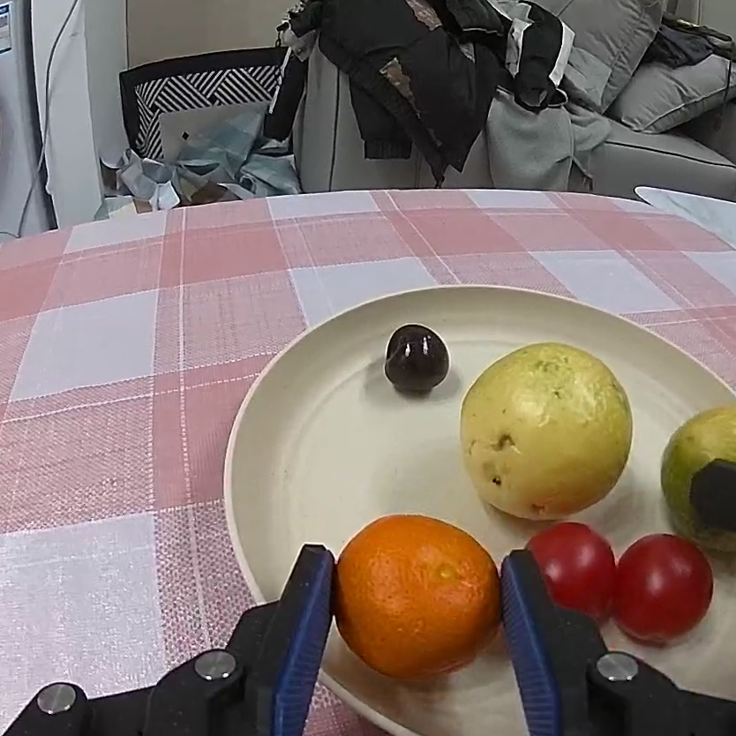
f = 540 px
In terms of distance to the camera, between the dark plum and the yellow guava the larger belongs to the dark plum.
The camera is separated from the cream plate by one hundred eighty-five millimetres.
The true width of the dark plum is twenty-six millimetres.
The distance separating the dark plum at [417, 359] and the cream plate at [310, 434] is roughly forty-nine millimetres.
